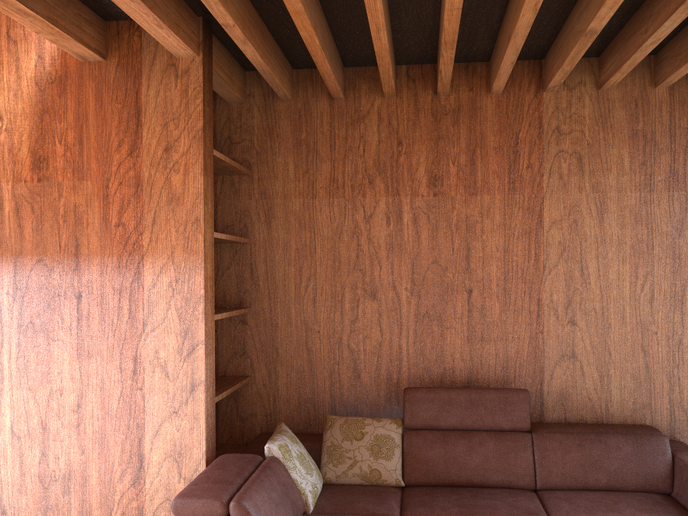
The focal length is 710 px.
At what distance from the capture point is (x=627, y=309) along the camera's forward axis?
12.1 feet

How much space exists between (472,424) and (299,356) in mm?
1003

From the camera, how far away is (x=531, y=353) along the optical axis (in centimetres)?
373

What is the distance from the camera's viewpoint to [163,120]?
3103 mm

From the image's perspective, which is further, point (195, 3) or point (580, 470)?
point (580, 470)

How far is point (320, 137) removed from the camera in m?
3.88

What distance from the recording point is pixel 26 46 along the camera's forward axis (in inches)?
125

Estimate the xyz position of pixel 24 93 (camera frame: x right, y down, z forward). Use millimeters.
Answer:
(-1433, -736, 3176)

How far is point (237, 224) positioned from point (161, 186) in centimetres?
86

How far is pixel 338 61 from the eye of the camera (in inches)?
141

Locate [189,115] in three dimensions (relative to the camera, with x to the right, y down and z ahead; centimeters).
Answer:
(-67, -62, 309)

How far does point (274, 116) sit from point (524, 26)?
62.4 inches

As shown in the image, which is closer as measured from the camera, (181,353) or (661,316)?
(181,353)

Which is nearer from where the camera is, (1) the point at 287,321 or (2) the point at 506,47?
(2) the point at 506,47

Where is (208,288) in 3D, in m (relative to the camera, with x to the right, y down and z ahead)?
(-0.60, 0.14, 3.12)

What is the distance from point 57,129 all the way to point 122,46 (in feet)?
1.53

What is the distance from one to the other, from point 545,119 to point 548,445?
1.68 metres

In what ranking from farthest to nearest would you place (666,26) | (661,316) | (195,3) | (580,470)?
(661,316), (580,470), (195,3), (666,26)

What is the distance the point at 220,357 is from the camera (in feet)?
12.8

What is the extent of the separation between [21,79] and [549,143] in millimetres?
2597

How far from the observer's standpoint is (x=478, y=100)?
3.79 metres

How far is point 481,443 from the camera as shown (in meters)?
3.44

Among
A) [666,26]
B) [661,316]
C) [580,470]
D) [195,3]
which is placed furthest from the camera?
[661,316]
